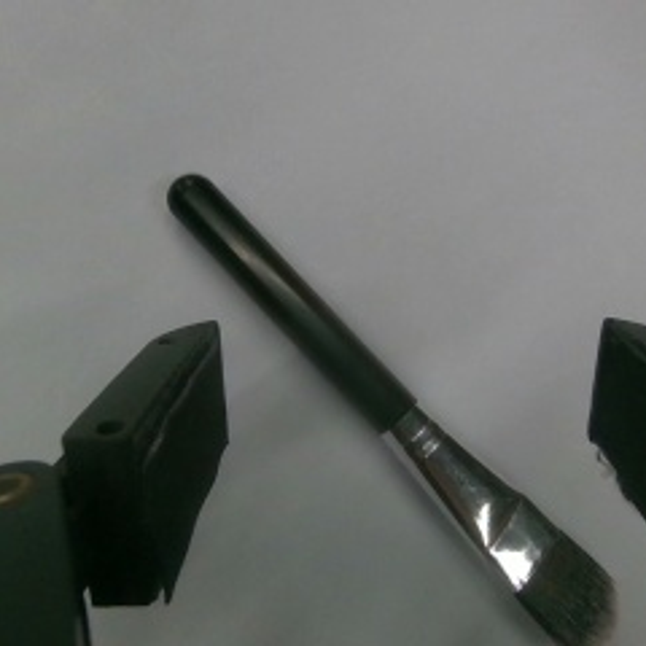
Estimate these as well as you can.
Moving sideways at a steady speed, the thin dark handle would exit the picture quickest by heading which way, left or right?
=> Left.
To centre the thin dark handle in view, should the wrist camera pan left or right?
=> Left.
